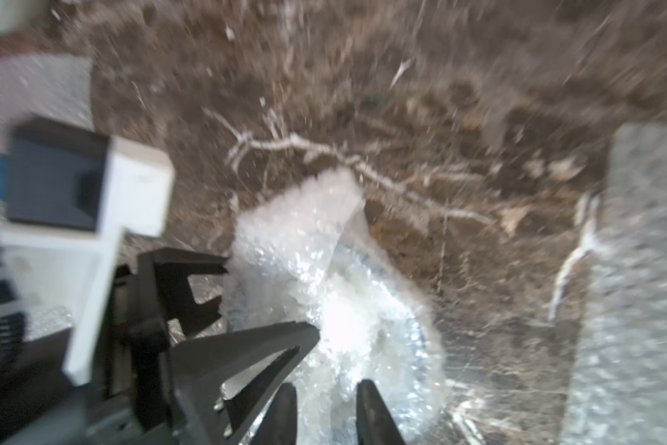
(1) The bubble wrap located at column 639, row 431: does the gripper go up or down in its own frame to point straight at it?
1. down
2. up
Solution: 1
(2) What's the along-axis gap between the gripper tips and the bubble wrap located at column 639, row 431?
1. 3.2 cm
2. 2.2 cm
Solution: 1
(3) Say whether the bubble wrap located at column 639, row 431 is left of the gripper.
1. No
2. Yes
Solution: 1
